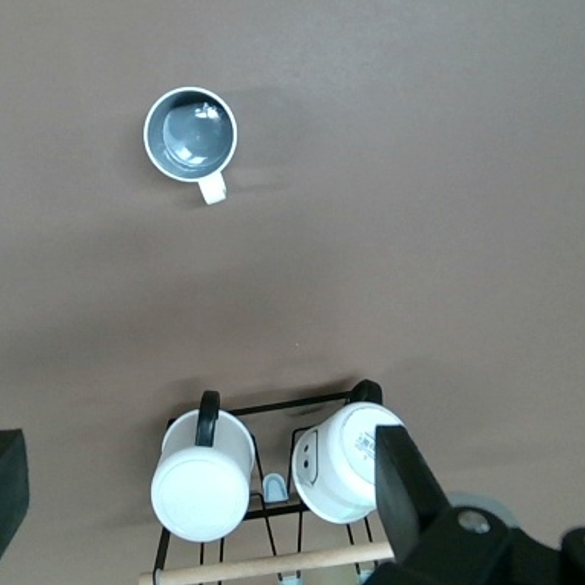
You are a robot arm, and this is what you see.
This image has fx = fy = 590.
Which way, up or down in the image, would the mug rack located at (364,549) have to slide to end up at the white mug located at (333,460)?
up
Is a rightward move of the white mug required to bring it in line with the stationary gripper? Reply YES or NO.
NO
Quick check: is the hand left or right of the mug rack located at (364,549) in the frame?
left
Looking at this image, if the gripper moves 19 centimetres forward, will the fingertips travel beyond the white mug? Reply YES or NO.
NO
